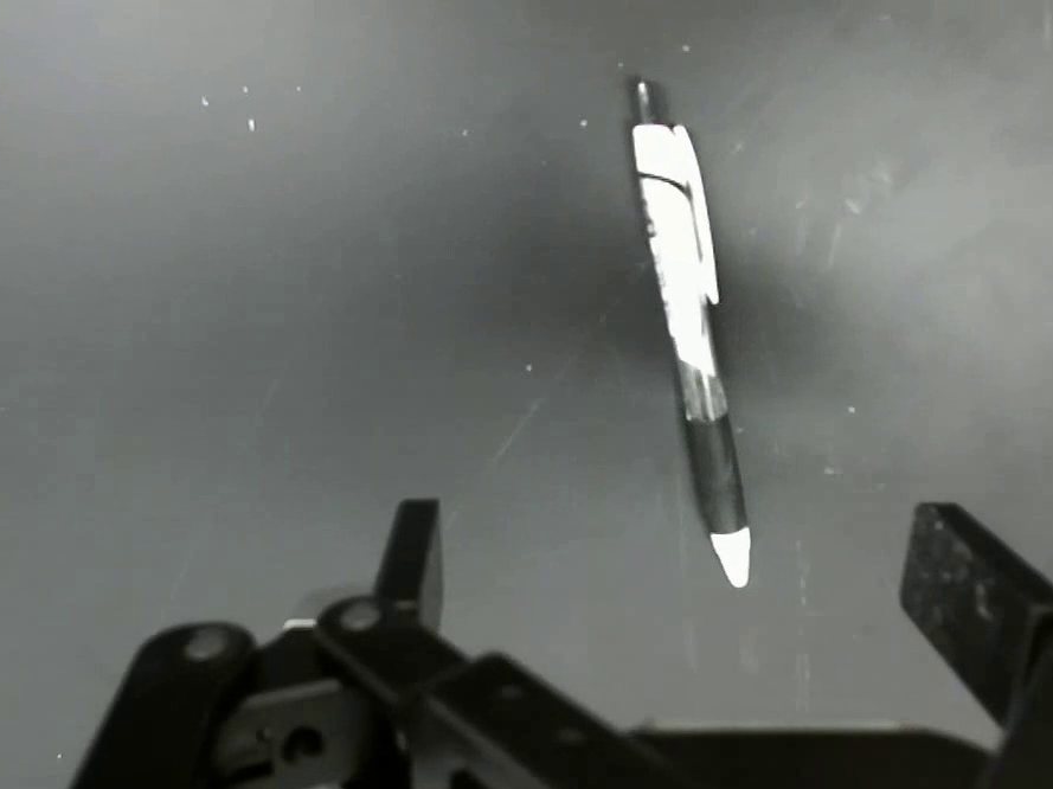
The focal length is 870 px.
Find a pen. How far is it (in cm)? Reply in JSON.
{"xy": [680, 273], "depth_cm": 22.4}
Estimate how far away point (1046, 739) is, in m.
0.09
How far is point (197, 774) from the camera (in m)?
0.09
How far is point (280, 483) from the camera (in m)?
0.27
